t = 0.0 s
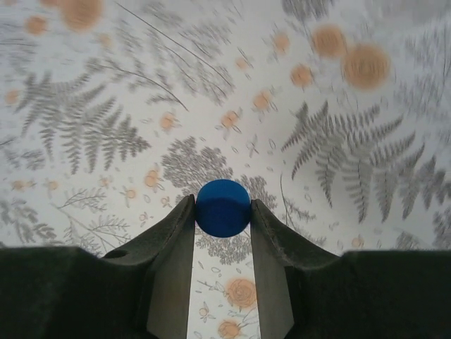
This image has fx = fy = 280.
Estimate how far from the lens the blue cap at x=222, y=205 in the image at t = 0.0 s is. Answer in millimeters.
Roughly 139 millimeters.
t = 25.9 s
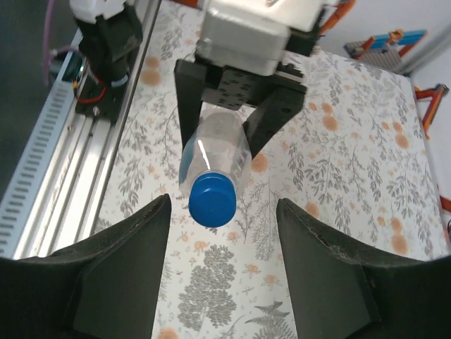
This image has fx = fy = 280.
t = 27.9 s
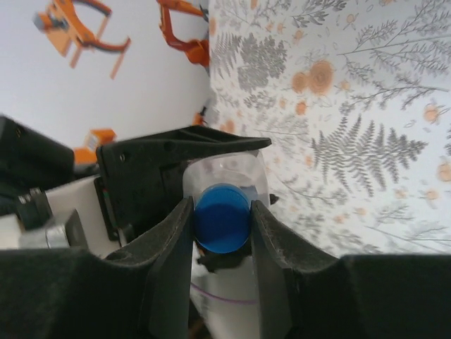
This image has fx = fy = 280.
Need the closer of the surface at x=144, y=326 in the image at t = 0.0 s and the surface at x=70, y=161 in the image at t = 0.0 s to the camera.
The surface at x=144, y=326 in the image at t = 0.0 s.
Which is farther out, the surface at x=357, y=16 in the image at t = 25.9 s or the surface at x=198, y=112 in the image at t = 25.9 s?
The surface at x=357, y=16 in the image at t = 25.9 s.
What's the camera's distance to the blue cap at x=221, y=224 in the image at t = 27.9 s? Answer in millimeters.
Roughly 139 millimeters.
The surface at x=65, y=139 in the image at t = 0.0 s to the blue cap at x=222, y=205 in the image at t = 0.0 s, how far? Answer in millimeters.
Roughly 233 millimeters.
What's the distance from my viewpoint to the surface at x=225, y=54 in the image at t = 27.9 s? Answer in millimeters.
Roughly 607 millimeters.
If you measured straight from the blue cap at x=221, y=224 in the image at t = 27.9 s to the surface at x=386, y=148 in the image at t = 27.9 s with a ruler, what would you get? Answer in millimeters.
Roughly 258 millimeters.
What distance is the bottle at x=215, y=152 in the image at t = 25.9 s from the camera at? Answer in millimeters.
Roughly 203 millimeters.
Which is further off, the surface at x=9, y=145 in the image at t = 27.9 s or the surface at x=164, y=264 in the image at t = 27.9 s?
The surface at x=9, y=145 in the image at t = 27.9 s.
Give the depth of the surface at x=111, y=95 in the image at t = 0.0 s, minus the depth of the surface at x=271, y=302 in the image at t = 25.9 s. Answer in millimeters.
-167 millimeters.
